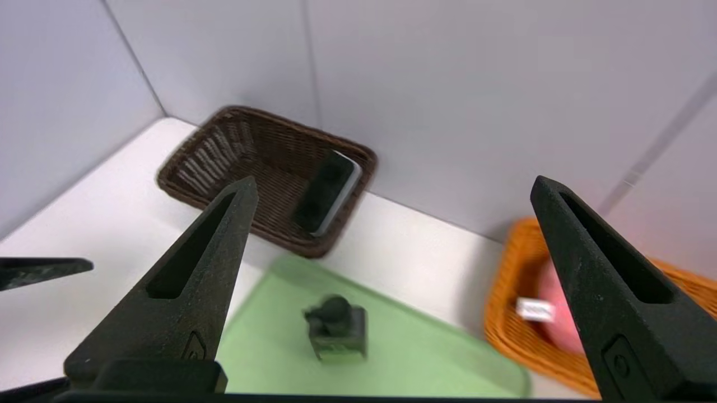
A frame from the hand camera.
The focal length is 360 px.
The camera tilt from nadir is 38°.
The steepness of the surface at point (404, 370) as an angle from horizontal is 1°.
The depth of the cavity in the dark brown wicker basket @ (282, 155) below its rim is 10.1 cm.
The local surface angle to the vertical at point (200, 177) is 12°.
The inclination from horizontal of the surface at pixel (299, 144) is 83°.
